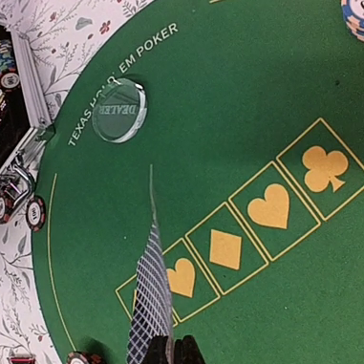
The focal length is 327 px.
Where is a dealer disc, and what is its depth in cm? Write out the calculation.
Pixel: (120, 110)
Endpoints: (106, 141), (133, 81)
Apparent size = √((133 − 106)² + (141 − 81)²) = 66 px
Real size ≈ 6.1 cm
Depth = focal length × real size ÷ apparent size = 327 × 6.1 ÷ 66 = 30.2 cm
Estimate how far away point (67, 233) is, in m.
0.325
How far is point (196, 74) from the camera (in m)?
0.258
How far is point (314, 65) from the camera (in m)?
0.205
